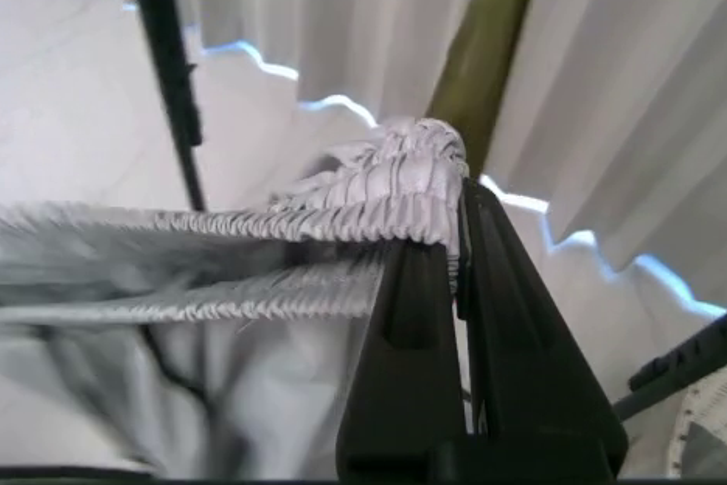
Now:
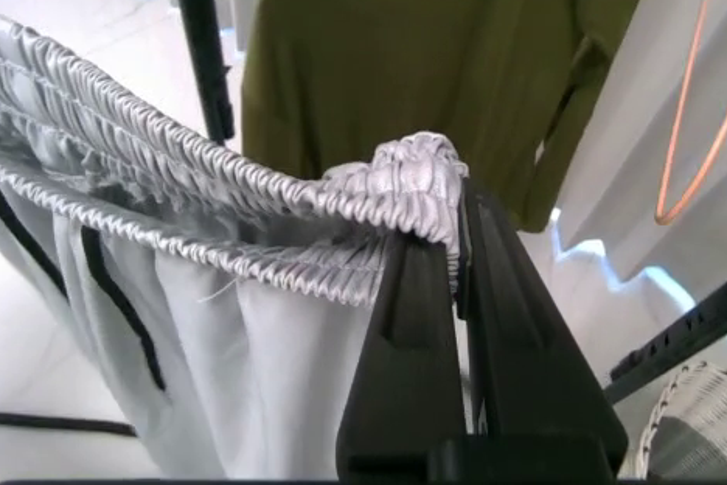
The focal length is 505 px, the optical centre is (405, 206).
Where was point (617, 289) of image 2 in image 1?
[610, 281]
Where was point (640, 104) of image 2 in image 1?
[632, 90]
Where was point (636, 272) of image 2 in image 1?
[629, 262]
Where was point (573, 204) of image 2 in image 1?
[564, 195]
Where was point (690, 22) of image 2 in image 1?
[684, 2]
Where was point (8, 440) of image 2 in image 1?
out of view
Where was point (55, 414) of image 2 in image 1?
[15, 461]
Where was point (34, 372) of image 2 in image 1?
out of view
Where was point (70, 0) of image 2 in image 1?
out of view
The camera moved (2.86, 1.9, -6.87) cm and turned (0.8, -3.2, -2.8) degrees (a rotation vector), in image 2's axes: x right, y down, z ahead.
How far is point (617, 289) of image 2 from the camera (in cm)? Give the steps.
Same point in image 1: (610, 281)
Lens distortion: small
With the camera's turn undone = (610, 281) rotated by (-0.8, 3.2, 2.8) degrees = (640, 301)
Disparity in x = 640 - 617 = 23 px
Pixels from centre = 640 - 405 = 235 px
Depth = (focal length * move right - pixels from centre * move ahead) / disparity = (505 * 2.86 - 235 * (-6.87)) / 23 = (1444.3 - (-1614.45)) / 23 = 3058.75 / 23 = 133.0 cm
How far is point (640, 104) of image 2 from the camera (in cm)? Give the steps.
Same point in image 1: (632, 90)
Lens distortion: small
With the camera's turn undone = (632, 90) rotated by (-0.8, 3.2, 2.8) degrees = (671, 106)
Disparity in x = 671 - 640 = 31 px
Pixels from centre = 671 - 405 = 266 px
Depth = (focal length * move right - pixels from centre * move ahead) / disparity = (505 * 2.86 - 266 * (-6.87)) / 31 = (1444.3 - (-1827.42)) / 31 = 3271.72 / 31 = 105.5 cm
